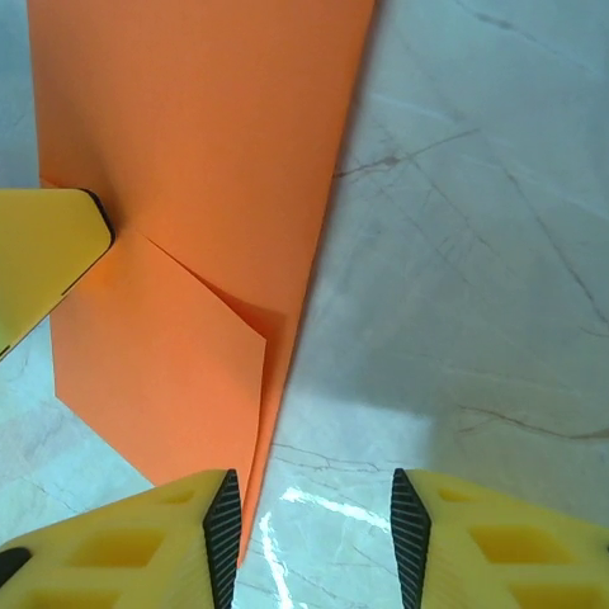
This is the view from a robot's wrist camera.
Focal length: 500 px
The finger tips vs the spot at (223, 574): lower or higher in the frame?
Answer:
Higher.
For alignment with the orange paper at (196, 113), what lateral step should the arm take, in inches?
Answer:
1.0 inches to the left.
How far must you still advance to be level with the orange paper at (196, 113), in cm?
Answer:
4.0 centimeters.
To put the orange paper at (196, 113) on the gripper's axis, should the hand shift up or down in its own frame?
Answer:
Up.
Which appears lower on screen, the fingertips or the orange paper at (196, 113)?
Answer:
The fingertips.
